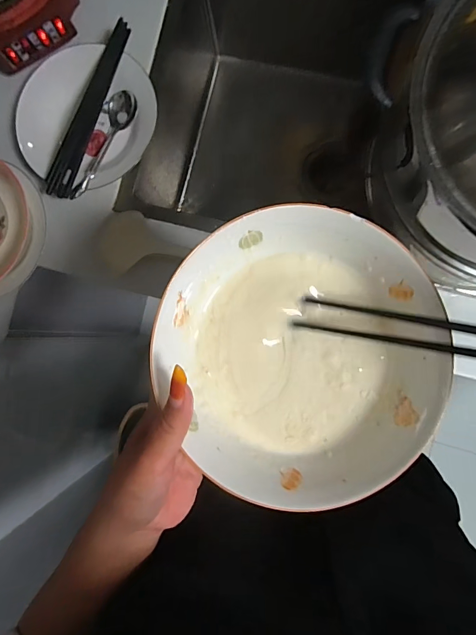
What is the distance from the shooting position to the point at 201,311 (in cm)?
26.2

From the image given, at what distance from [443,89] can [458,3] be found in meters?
0.070

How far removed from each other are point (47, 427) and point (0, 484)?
127 millimetres

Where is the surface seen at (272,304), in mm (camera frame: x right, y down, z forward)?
(23, -9, 266)

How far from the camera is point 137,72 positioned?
19.99 inches

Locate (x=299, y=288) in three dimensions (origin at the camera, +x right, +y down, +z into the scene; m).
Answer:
(0.042, -0.020, 0.266)

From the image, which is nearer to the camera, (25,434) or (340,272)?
(340,272)

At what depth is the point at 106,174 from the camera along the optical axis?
20.41 inches

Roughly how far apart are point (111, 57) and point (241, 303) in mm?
446

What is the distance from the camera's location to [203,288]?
258 millimetres

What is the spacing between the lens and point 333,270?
0.873 ft

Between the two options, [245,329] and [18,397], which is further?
[18,397]

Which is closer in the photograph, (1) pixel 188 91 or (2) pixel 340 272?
(2) pixel 340 272

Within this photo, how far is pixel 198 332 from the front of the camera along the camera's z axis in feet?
0.867

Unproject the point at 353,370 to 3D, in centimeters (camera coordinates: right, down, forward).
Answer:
(7.9, 3.7, 26.7)

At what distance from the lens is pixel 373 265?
255 mm

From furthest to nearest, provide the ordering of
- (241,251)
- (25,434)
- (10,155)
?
(25,434), (10,155), (241,251)

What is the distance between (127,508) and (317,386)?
5.76 inches

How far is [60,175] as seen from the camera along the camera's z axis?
49.5 centimetres

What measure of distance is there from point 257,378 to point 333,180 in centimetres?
61.3

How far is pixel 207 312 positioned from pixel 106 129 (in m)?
0.410

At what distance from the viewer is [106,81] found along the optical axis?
1.649 feet

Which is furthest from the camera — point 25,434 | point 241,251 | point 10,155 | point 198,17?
point 25,434
